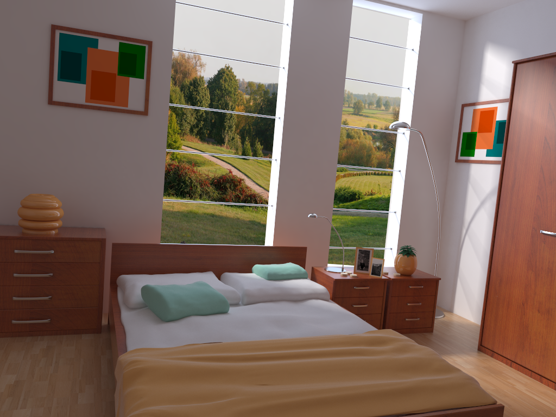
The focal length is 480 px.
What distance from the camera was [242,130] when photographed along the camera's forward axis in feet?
19.1

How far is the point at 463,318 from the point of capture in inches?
163

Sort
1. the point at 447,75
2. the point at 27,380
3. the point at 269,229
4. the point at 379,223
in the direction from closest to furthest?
the point at 27,380
the point at 269,229
the point at 447,75
the point at 379,223

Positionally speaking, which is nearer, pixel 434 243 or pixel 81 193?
pixel 81 193

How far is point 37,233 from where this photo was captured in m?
2.97

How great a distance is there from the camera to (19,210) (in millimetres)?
2964

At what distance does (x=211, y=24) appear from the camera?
18.3 ft

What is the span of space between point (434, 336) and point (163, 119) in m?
2.56

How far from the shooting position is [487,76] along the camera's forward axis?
159 inches

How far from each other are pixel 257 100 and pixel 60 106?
9.61 ft

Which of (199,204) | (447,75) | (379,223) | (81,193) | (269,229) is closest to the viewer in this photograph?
(81,193)

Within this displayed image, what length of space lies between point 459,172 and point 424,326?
146 cm

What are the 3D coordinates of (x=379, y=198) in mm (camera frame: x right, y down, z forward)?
(1297, -128, 6136)

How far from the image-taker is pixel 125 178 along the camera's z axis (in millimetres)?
3425

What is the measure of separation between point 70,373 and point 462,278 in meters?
3.18

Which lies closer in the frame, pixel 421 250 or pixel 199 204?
pixel 421 250

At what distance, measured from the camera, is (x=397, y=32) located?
5953 millimetres

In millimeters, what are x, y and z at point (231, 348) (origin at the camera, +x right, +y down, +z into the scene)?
(-207, 624, 2150)

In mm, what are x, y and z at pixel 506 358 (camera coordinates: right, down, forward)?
(1501, 981, 3157)

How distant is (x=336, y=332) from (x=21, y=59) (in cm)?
261

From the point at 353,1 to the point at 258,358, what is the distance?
311cm

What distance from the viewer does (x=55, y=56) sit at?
3178mm

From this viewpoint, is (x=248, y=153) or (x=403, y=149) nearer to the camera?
(x=403, y=149)
